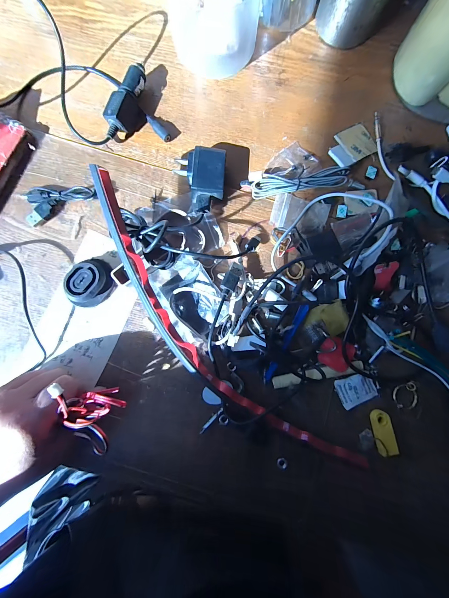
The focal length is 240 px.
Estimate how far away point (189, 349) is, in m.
0.189
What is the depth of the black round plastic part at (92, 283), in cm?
24.2
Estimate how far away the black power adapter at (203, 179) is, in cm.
25.0
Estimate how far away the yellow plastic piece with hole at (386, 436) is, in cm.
23.3
